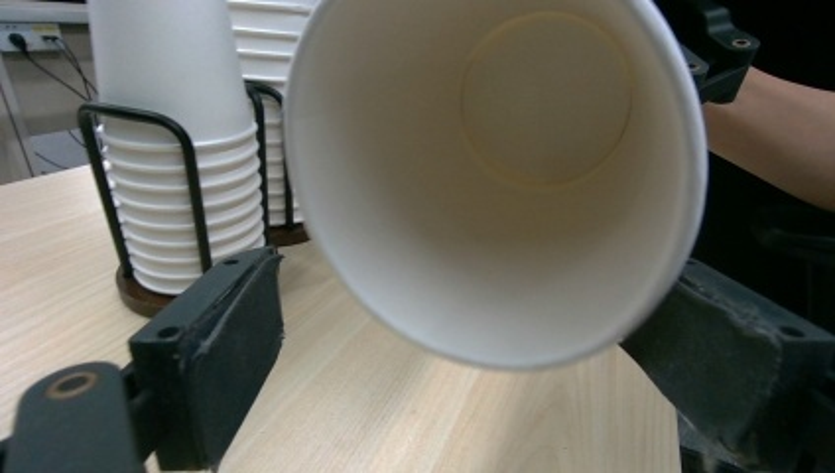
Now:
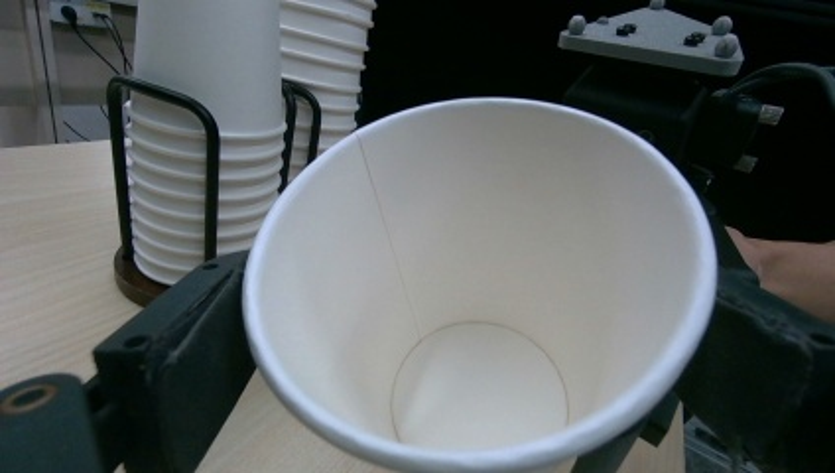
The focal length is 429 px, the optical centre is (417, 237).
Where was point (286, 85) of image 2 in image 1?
[250, 86]
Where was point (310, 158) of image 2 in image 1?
[284, 153]
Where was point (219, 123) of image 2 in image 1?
[191, 133]
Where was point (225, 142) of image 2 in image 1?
[200, 151]
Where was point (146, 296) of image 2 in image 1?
[153, 308]
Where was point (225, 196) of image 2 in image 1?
[209, 202]
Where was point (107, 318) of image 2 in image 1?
[120, 333]
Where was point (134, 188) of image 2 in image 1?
[122, 208]
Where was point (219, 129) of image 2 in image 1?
[192, 139]
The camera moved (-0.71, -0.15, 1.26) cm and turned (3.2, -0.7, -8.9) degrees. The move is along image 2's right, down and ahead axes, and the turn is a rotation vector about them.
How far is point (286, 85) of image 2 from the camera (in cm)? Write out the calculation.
In image 1: (250, 86)
Lens distortion: small
Corrected for the turn = (250, 86) rotated by (-3.2, 0.7, 8.9) degrees = (282, 90)
Disparity in y = 90 − 85 = 5 px, too small to triangulate
Estimated depth ≈ 27.8 cm
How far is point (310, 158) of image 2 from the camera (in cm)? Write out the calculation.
In image 1: (284, 153)
Lens distortion: small
Corrected for the turn = (284, 153) rotated by (-3.2, 0.7, 8.9) degrees = (304, 159)
Disparity in x = 304 − 310 = -6 px, too small to triangulate
Estimated depth ≈ 31.7 cm
